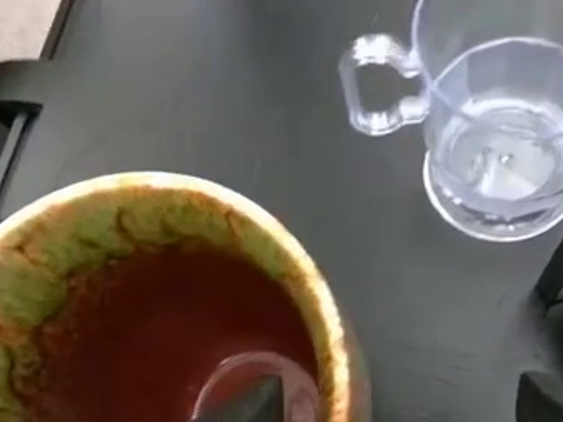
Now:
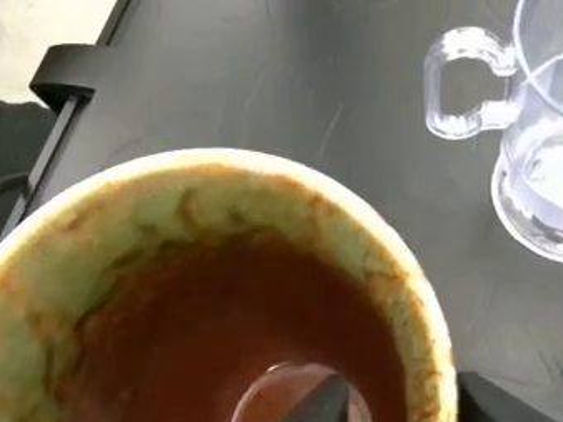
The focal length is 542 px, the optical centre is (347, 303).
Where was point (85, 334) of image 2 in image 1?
[44, 340]
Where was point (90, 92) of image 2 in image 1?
[38, 107]
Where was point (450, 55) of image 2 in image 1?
[361, 61]
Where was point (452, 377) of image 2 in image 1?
[343, 362]
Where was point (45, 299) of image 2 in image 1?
[2, 313]
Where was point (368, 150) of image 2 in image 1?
[308, 147]
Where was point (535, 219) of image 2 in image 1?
[463, 203]
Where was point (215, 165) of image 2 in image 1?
[142, 186]
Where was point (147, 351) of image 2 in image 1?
[104, 354]
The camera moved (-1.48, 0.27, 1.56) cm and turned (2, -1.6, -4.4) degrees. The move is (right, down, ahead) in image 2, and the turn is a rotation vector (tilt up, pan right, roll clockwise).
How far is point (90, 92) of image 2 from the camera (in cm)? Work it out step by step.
Match in image 1: (38, 107)
Lens distortion: small
With the camera's turn undone = (38, 107) rotated by (-2, 1.6, 4.4) degrees = (76, 109)
Shift in y = 109 − 92 = 17 px
Pixels from centre = 109 − 303 = -194 px
Depth = (focal length × move down − pixels from centre × move ahead) / shift = (542 × 0.27 − (-194) × 1.56) / 17 = (146.34 − (-302.64)) / 17 = 448.98 / 17 = 26.4 cm
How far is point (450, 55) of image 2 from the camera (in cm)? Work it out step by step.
Match in image 1: (361, 61)
Lens distortion: small
With the camera's turn undone = (361, 61) rotated by (-2, 1.6, 4.4) degrees = (393, 85)
Shift in x = 393 − 450 = -57 px
Pixels from centre = 393 − 347 = 46 px
Depth = (focal length × move right − pixels from centre × move ahead) / shift = (542 × (-1.48) − 46 × 1.56) / (-57) = (-802.16 − 71.76) / (-57) = -873.92 / (-57) = 15.3 cm
